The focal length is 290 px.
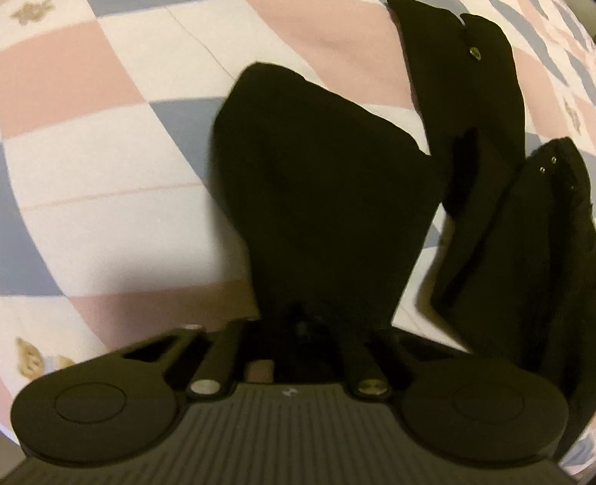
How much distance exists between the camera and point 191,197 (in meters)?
0.157

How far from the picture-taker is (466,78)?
0.199m

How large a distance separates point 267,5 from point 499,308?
1.023ft

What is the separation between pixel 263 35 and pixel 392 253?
0.572 ft

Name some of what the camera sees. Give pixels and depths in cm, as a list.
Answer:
- small metal button (475, 51): 19.9 cm
- black garment (317, 191): 16.0 cm
- checked bedspread (104, 152): 14.2 cm

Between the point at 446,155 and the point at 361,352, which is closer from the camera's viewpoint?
the point at 361,352

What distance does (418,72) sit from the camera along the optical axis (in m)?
0.197

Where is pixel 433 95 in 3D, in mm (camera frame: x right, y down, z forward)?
(116, -125, 200)

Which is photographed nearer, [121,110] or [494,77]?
[121,110]

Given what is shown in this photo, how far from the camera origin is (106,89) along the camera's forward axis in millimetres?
139

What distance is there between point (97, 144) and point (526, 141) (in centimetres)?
39.7

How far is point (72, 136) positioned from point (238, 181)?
0.409ft

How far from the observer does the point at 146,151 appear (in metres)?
0.149

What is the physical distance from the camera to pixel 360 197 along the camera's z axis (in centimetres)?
16.6

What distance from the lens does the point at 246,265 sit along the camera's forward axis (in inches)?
6.40

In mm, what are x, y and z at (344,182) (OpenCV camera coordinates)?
(27, -36, 164)

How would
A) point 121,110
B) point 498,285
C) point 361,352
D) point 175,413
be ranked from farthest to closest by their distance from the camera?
point 498,285, point 121,110, point 361,352, point 175,413

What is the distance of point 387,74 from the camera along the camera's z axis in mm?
188
